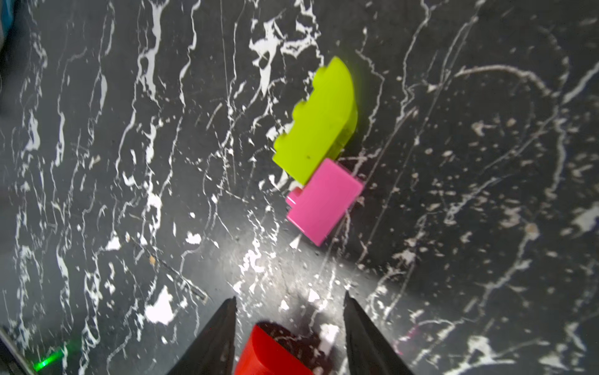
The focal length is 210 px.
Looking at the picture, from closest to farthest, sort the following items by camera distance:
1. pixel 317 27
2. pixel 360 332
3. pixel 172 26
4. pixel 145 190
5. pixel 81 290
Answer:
pixel 360 332 < pixel 317 27 < pixel 172 26 < pixel 145 190 < pixel 81 290

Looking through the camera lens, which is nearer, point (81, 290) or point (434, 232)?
point (434, 232)

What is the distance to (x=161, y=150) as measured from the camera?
166mm

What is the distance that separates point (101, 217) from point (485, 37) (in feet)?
0.987

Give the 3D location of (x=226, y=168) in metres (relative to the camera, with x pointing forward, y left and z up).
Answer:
(0.146, 0.045, 0.014)

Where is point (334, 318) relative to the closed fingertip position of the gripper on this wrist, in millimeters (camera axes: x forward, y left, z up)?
(32, -26, -21)

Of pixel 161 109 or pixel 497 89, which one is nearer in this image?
pixel 497 89

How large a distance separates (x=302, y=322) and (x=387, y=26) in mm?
164

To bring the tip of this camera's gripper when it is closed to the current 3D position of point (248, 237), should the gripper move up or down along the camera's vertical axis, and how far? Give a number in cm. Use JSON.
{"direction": "up", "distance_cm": 2.1}

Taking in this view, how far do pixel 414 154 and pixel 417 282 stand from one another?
62mm

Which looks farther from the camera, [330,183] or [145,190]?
[145,190]

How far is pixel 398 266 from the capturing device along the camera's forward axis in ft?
0.369

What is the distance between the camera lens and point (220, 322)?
2.90 inches

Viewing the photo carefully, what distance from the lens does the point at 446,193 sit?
0.103 metres

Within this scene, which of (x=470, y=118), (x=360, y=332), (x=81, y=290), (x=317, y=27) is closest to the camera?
(x=360, y=332)

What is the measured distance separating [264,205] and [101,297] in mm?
206

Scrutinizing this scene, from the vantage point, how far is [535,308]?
0.094 meters

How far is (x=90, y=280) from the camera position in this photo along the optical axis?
0.698 ft

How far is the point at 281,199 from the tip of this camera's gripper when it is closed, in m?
0.059

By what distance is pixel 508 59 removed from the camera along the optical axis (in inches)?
3.61

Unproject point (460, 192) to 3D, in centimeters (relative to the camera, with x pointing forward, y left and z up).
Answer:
(10.1, -8.2, -0.1)

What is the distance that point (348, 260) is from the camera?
0.399ft

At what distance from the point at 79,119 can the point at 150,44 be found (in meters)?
0.109

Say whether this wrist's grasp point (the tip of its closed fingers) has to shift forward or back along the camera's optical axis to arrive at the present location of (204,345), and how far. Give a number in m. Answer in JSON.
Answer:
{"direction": "back", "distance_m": 0.031}

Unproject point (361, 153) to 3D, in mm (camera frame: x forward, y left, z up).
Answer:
(115, -38, 19)

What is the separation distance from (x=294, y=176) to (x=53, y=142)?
28.2cm

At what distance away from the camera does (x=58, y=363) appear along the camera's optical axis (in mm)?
249
